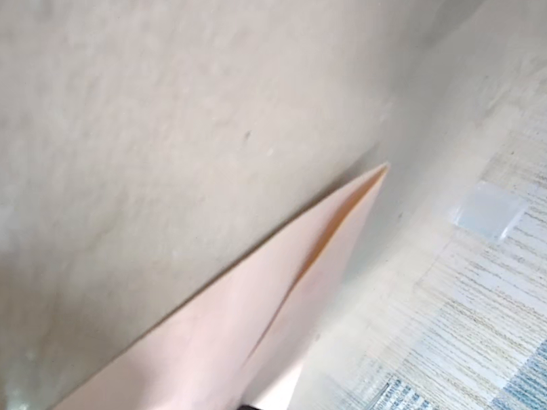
(1) depth from camera for the surface at column 144, row 402
Solution: 9.4 cm
(2) depth from camera for the surface at column 219, row 131
Solution: 7.0 cm
(3) depth from camera for the surface at column 263, row 42
Solution: 6.9 cm
(4) depth from camera for the surface at column 433, row 216
Solution: 25.6 cm
(5) depth from camera for the surface at column 477, row 333
Solution: 70.7 cm
(6) depth from camera for the surface at column 81, row 268
Solution: 5.9 cm
